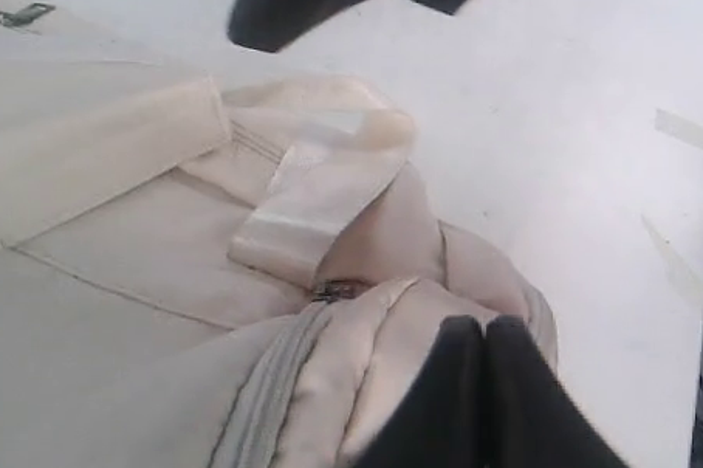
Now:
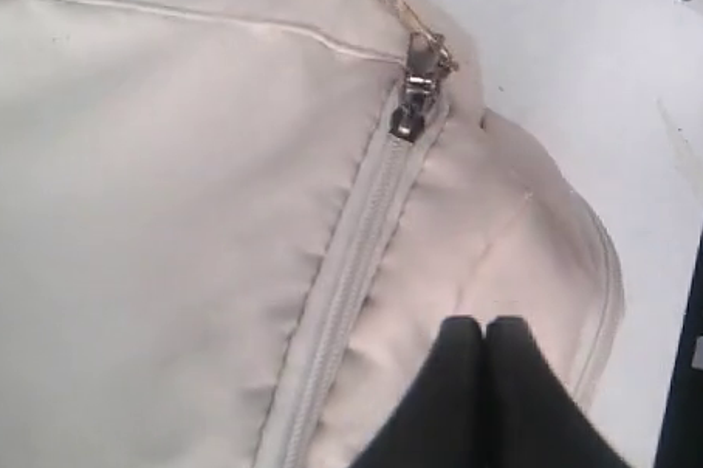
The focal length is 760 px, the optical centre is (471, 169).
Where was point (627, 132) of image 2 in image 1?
[613, 247]
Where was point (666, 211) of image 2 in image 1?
[661, 321]
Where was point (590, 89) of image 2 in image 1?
[572, 208]
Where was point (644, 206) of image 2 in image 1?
[638, 317]
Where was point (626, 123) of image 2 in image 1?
[611, 238]
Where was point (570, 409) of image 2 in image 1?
on the gripper
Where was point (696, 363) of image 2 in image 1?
out of view
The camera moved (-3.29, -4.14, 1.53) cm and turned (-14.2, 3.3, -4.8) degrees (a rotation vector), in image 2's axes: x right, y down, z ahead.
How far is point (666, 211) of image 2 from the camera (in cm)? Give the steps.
Match in image 1: (661, 321)
Lens distortion: small
Corrected for the turn = (661, 321) rotated by (14.2, -3.3, 4.8) degrees = (606, 143)
Disparity in y = 143 - 211 = -68 px
Pixels from centre = 143 - 169 = -26 px
Depth = (focal length · move down - pixels from centre · move ahead) / disparity = (760 · (-4.14) - (-26) · 1.53) / (-68) = (-3146.4 - (-39.78)) / (-68) = -3106.62 / (-68) = 45.7 cm
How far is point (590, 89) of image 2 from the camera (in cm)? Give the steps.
Match in image 1: (572, 208)
Lens distortion: small
Corrected for the turn = (572, 208) rotated by (14.2, -3.3, 4.8) degrees = (533, 25)
Disparity in y = 25 - 89 = -64 px
Pixels from centre = 25 - 169 = -144 px
Depth = (focal length · move down - pixels from centre · move ahead) / disparity = (760 · (-4.14) - (-144) · 1.53) / (-64) = (-3146.4 - (-220.32)) / (-64) = -2926.08 / (-64) = 45.7 cm
